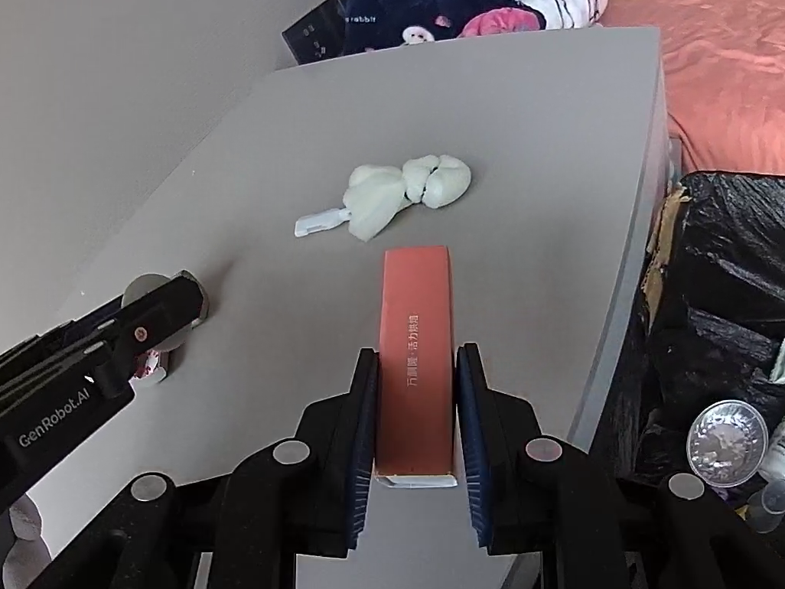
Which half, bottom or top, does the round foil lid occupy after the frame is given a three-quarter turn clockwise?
Top
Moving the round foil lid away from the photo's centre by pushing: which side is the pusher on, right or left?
Left
